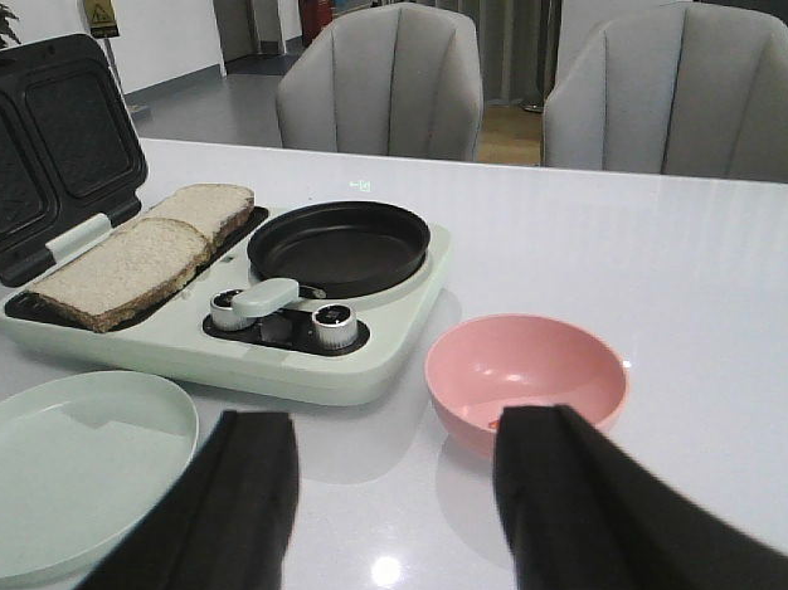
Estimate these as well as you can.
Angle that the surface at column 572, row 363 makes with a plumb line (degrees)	31 deg
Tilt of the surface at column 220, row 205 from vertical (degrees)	89 deg
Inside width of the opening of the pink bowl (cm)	12.1 cm
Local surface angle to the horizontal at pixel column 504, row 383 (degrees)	40 deg
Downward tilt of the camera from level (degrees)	31 deg
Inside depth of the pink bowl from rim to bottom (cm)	4.8 cm
